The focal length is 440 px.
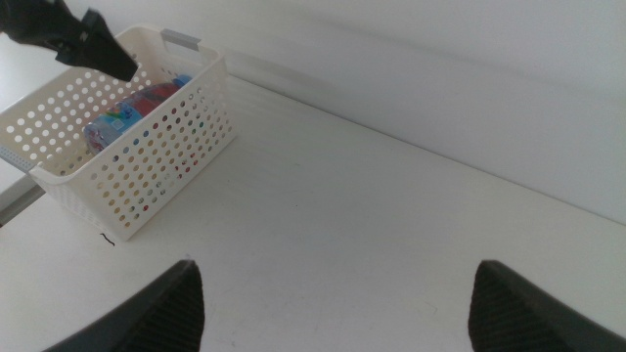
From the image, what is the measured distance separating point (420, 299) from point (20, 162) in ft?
1.535

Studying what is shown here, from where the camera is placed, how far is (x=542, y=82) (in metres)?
0.468

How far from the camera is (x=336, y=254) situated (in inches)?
21.09

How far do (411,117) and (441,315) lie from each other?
0.274 m

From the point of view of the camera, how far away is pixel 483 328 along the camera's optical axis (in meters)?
0.110

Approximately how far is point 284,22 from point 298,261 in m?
0.345

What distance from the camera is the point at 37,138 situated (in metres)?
0.602

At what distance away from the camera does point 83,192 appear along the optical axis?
1.558 feet

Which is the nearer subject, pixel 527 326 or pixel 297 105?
pixel 527 326

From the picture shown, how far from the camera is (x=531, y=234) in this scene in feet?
1.743

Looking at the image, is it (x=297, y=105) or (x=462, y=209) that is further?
(x=297, y=105)

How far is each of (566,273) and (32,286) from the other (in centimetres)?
62.8

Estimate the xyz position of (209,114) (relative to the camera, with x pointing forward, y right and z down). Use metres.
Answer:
(0.609, -0.142, -0.083)

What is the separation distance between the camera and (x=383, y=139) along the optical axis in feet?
2.150

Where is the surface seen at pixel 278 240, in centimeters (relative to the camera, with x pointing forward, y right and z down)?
(55.6, -4.4, 8.2)

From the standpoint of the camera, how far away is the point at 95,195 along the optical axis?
490 mm

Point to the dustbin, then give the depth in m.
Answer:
[148, 147], 0.530 m

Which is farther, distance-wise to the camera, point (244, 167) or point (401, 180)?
point (244, 167)
